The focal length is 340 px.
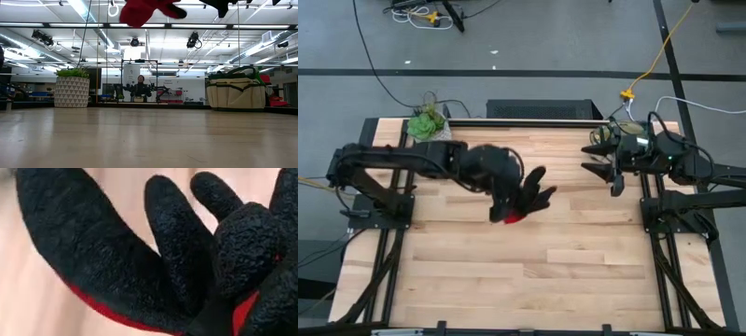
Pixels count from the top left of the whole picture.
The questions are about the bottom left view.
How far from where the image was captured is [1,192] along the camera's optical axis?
0.496 m

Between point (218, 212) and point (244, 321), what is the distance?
80mm

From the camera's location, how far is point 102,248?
4.65 inches

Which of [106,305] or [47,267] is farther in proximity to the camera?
[47,267]

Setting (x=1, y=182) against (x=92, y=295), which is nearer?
(x=92, y=295)

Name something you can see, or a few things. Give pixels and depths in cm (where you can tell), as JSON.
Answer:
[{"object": "palm", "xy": [244, 311], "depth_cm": 8.6}, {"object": "black glove", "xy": [213, 248]}]

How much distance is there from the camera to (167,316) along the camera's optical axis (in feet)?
0.397

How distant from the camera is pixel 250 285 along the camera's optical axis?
0.311ft

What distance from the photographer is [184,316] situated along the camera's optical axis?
0.120m

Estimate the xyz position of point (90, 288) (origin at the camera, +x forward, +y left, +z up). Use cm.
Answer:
(12.2, 2.0, -1.3)

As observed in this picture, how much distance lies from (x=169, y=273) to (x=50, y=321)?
32.2 centimetres

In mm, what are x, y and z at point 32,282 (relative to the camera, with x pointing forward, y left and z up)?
(434, 139, -38)

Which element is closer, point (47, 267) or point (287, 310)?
point (287, 310)

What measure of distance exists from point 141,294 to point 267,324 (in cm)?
5.4

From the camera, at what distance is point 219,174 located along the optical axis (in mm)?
498

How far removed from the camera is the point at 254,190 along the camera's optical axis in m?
0.485

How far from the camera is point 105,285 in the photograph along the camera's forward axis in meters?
0.120

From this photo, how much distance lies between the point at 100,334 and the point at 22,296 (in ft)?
0.349
